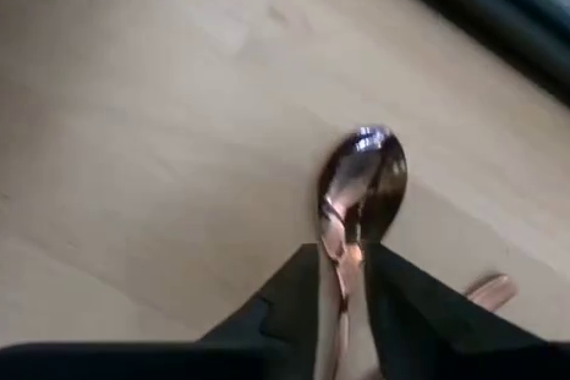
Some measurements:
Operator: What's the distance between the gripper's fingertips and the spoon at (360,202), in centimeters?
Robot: The fingertips are 4.4cm from the spoon at (360,202).
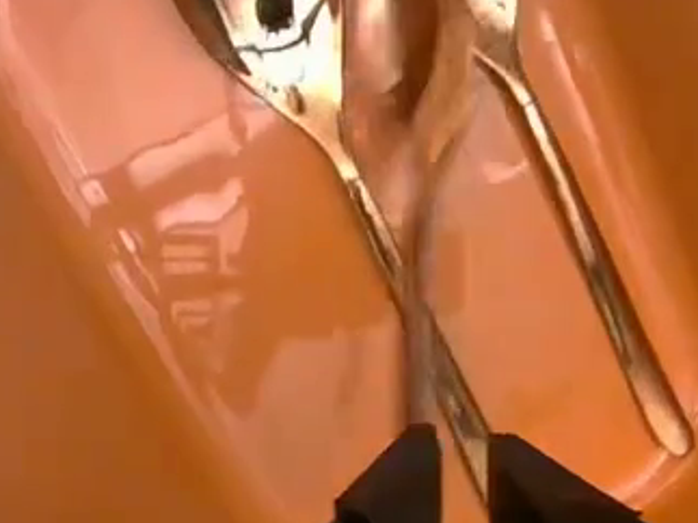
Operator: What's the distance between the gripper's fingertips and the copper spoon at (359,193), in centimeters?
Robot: The fingertips are 11.2cm from the copper spoon at (359,193).
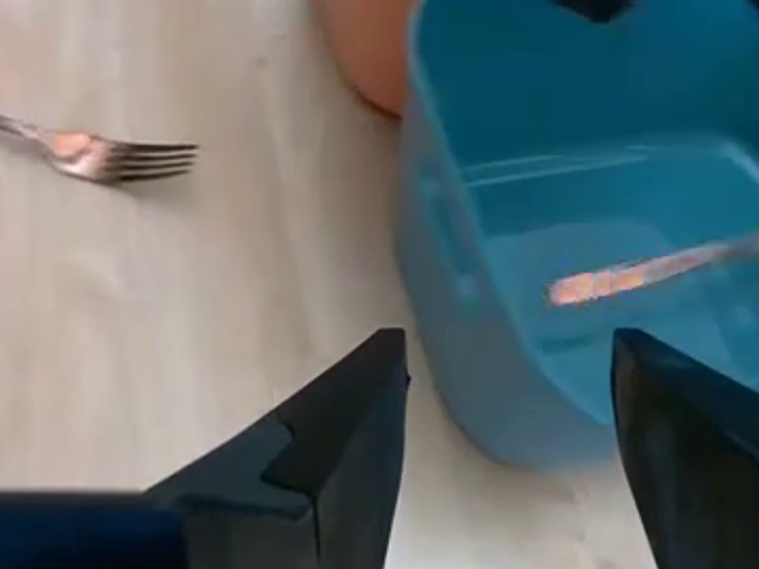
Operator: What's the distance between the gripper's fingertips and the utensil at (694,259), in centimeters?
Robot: The fingertips are 27.7cm from the utensil at (694,259).
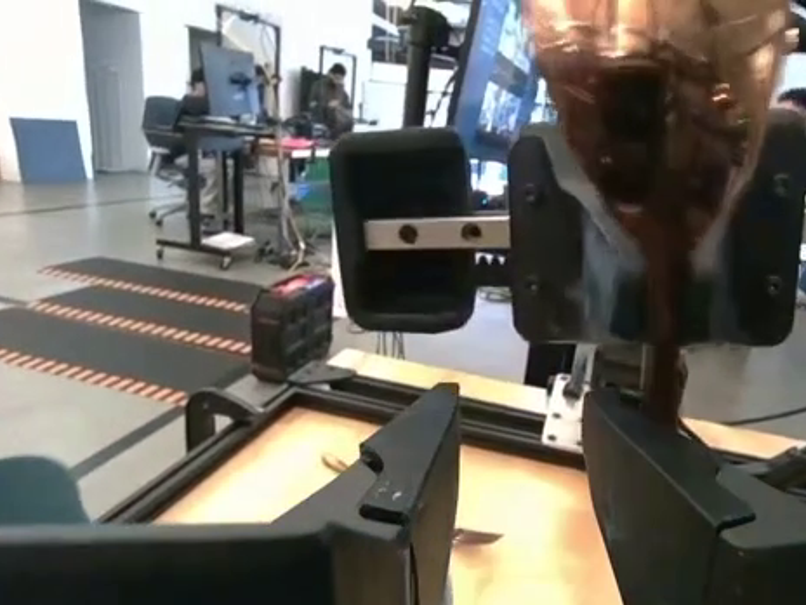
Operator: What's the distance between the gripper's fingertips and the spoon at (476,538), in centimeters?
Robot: The fingertips are 39.0cm from the spoon at (476,538).
